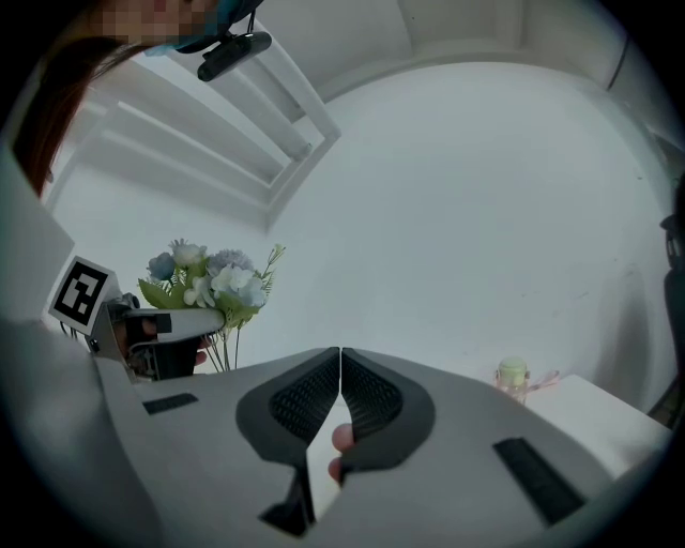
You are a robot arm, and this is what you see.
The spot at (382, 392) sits 6.7 cm from the camera.
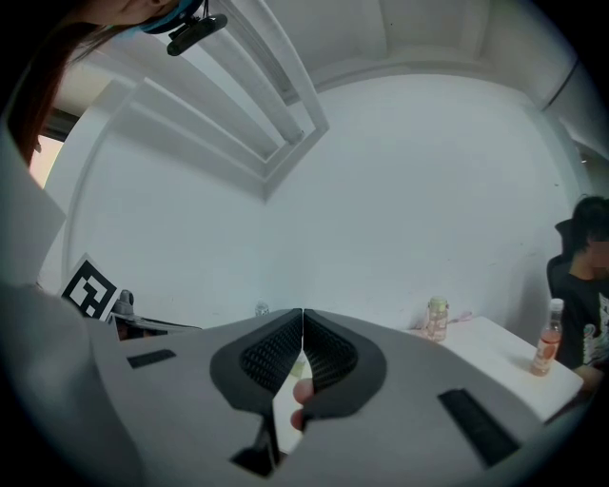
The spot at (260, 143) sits 90.4 cm from the camera.
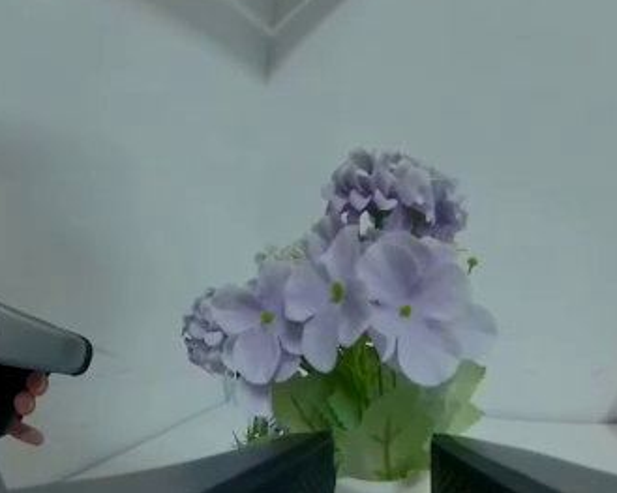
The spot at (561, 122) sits 37.3 cm from the camera.
